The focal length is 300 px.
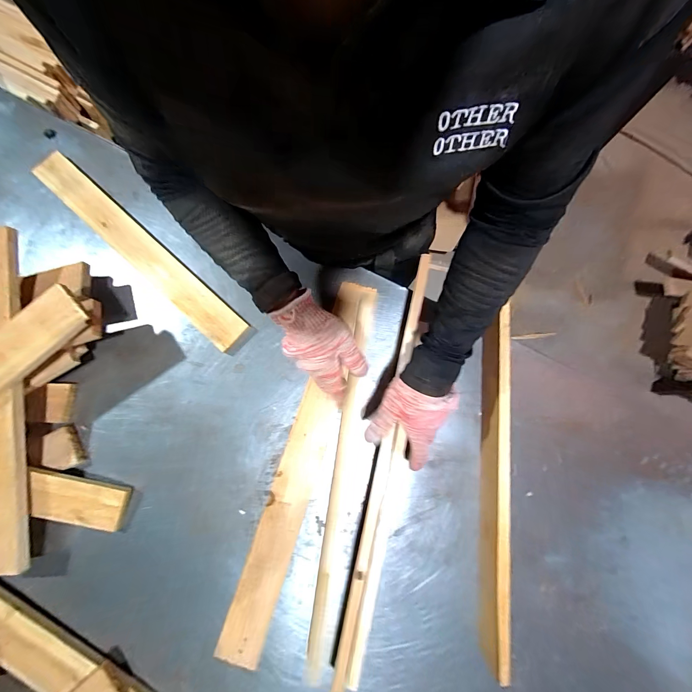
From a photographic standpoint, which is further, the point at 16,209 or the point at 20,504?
the point at 16,209

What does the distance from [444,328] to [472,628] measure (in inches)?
16.30

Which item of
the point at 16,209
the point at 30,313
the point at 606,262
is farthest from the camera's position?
the point at 606,262

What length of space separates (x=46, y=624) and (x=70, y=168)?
2.350ft

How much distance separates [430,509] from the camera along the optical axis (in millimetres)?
448

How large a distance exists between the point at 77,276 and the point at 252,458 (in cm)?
37.8

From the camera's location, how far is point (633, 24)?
133 mm

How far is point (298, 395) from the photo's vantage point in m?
0.479

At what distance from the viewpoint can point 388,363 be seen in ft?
1.613

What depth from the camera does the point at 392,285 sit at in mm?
519

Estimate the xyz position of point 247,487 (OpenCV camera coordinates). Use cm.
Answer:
(-14.9, 21.4, 45.5)

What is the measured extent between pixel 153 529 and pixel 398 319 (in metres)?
0.497

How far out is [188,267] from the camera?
507mm

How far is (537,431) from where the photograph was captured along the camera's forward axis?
470mm

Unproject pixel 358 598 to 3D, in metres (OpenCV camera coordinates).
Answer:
(0.016, 0.313, 0.374)

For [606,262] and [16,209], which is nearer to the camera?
[16,209]

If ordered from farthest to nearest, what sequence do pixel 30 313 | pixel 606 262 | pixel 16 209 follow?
pixel 606 262 > pixel 16 209 > pixel 30 313

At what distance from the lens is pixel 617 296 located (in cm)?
126.8

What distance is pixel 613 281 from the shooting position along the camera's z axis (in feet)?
4.212

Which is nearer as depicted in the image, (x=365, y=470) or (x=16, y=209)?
(x=365, y=470)

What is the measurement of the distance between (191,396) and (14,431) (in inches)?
8.63

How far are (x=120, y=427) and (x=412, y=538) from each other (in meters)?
0.477

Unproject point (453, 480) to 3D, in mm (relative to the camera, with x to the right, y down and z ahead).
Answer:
(161, 202, 455)
